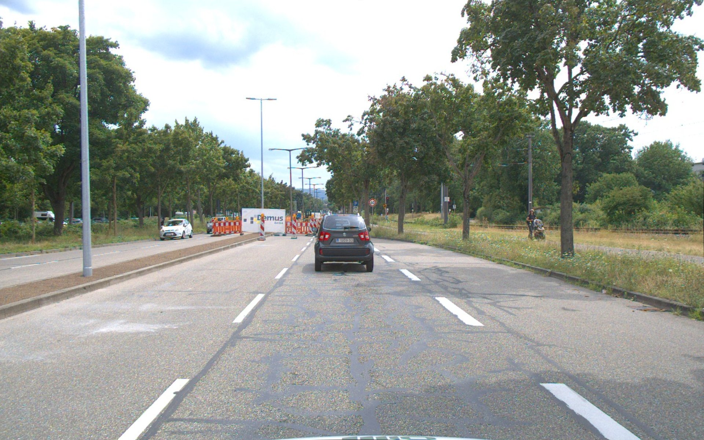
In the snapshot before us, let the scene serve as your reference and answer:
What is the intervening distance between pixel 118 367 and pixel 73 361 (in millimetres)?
629

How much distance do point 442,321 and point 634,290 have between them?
500cm

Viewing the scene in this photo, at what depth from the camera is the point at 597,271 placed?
14.4 metres

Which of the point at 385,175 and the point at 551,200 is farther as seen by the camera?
the point at 551,200

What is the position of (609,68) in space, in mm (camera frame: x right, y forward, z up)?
(6119, 14395, 3435)

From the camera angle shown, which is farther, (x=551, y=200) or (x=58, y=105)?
(x=551, y=200)

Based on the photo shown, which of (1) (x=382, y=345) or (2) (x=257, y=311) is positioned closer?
(1) (x=382, y=345)

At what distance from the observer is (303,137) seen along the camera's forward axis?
174ft

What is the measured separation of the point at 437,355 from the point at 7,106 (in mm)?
36366

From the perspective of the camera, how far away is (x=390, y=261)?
20.3 metres

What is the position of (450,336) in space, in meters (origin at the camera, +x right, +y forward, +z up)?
(1.22, 7.76, -1.50)

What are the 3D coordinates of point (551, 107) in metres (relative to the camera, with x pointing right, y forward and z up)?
(6.02, 18.40, 3.22)

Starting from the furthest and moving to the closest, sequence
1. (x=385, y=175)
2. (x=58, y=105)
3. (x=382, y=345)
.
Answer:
(x=385, y=175) > (x=58, y=105) > (x=382, y=345)

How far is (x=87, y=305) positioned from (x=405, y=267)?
9880mm

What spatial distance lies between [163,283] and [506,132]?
1892 centimetres

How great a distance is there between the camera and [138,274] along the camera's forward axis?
14500mm

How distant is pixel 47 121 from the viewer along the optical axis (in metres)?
35.8

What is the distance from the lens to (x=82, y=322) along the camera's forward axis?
8.44m

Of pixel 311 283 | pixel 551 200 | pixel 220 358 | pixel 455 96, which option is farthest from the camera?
pixel 551 200

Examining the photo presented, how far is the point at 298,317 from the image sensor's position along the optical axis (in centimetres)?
896

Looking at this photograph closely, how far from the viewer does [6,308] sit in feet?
28.6

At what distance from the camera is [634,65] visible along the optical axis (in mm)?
13851

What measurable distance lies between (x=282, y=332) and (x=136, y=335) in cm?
186
